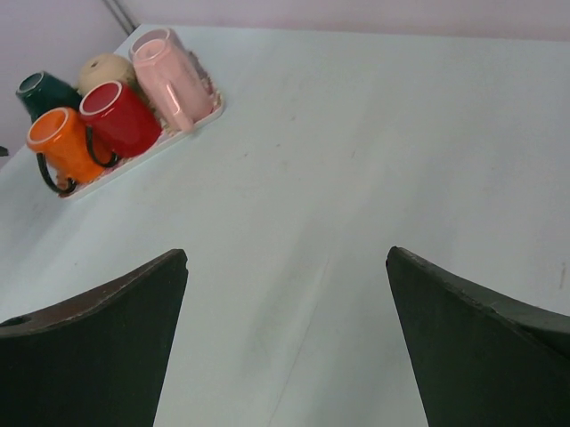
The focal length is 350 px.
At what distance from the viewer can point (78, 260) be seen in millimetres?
467

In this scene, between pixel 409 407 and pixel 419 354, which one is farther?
pixel 409 407

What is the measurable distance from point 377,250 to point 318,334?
10.1 cm

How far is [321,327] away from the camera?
32.7 cm

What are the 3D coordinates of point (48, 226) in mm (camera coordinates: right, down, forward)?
(-365, 16, 523)

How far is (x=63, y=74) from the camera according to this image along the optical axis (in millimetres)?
744

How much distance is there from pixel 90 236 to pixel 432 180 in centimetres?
45.2

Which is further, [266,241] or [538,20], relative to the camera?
[538,20]

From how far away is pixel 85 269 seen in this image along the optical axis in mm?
454

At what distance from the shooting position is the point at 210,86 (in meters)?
0.541

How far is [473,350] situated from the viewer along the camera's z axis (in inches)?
3.20

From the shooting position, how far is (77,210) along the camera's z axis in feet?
1.716

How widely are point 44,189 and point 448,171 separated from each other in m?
0.615

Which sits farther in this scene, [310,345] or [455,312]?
[310,345]

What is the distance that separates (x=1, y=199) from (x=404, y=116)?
2.204 feet

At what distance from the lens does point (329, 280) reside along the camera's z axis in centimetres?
34.9

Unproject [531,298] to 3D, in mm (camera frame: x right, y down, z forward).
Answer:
(203, 69, 288)
